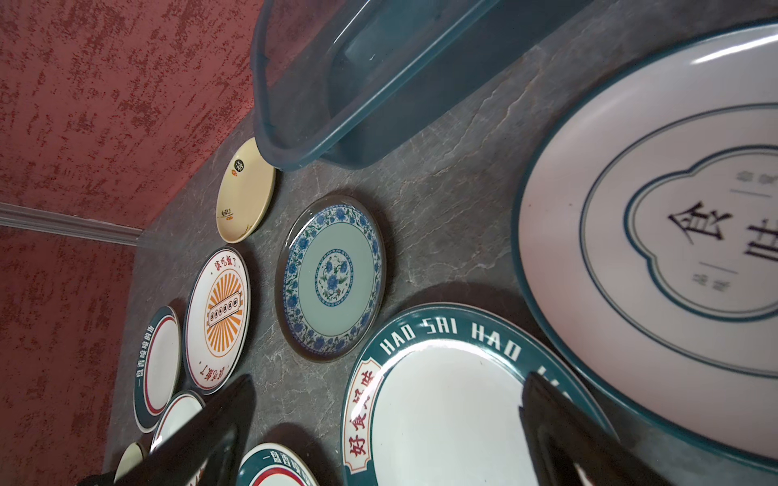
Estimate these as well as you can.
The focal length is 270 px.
* **sideways offset of the quatrefoil plate seen at (657, 219) from fingertips:** Right: 14.5 cm
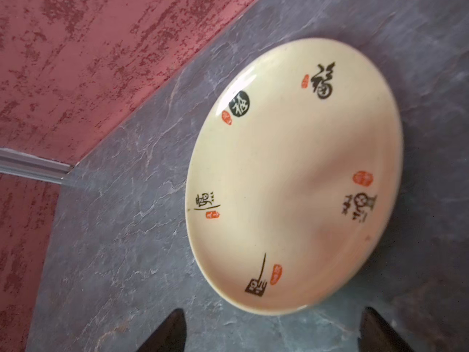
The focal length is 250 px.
* **sideways offset of the cream-yellow plate seen at (294, 176) from fingertips:** Right: 1.8 cm
